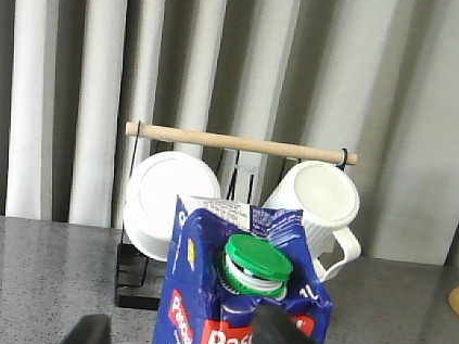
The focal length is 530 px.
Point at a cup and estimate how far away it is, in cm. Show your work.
Position in the image: (315, 188)
Edge pixels: (290, 170), (356, 256)
Span in the image = √((356 - 290)² + (256 - 170)²) = 108 px
Physical span ≈ 9.9 cm
Distance = focal length × physical span / span in the image = 530 × 9.9 / 108 = 48.6 cm
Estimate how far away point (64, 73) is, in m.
0.669
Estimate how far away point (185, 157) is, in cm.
48.0
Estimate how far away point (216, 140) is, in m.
0.541
